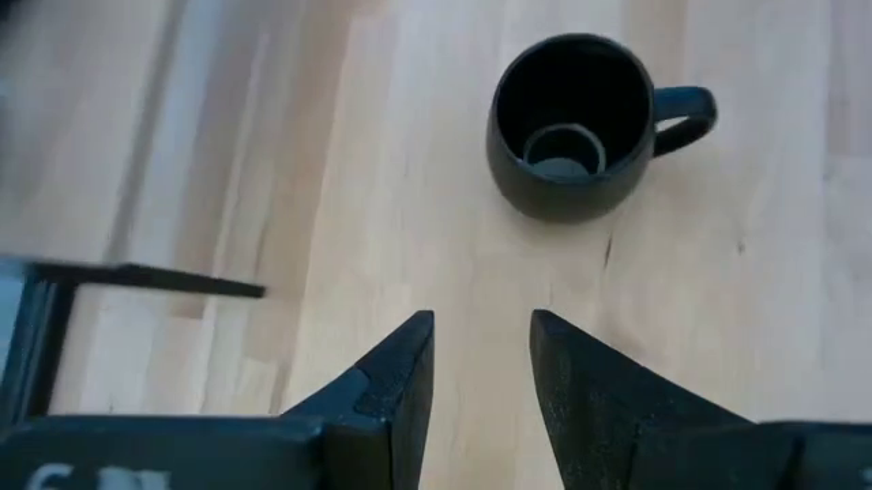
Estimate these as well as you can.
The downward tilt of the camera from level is 75 deg.
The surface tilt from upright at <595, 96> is 15 deg.
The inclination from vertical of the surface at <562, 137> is 45 deg.
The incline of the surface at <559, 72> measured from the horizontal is 76 deg.
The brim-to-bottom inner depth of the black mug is 88 millimetres.
